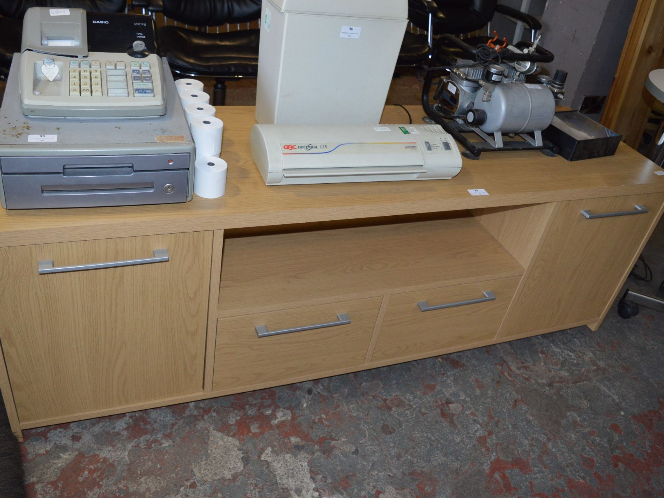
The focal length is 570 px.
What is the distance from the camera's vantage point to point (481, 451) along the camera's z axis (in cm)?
160

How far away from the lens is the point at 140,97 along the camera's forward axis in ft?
3.67

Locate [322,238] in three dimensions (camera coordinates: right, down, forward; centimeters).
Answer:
(-3, -3, 165)

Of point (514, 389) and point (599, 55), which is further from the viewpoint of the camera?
point (599, 55)

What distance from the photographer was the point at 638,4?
2808 millimetres

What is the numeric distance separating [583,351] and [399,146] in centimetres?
114

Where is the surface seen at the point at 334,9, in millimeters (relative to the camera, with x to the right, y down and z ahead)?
(5, -551, 1303)

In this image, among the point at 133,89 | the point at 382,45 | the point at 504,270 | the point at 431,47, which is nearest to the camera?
the point at 133,89

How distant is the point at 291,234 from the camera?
1.65 m

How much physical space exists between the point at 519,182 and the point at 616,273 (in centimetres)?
67

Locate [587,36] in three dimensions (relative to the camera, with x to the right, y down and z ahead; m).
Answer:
(1.33, -1.11, 2.98)

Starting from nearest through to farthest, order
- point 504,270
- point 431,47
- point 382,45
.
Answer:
point 382,45, point 504,270, point 431,47

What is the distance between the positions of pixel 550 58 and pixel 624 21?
1.68m

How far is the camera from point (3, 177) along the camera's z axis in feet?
3.28

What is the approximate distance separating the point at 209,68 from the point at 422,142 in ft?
4.11

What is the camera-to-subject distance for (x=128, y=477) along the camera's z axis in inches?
54.6

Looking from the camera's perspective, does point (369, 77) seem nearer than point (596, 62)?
Yes

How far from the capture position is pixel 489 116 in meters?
1.54

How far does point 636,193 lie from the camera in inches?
65.9

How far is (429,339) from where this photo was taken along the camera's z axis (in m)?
1.72

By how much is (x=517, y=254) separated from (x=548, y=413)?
1.65 feet

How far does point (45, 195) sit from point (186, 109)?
15.0 inches

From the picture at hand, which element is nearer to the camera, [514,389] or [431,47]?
[514,389]
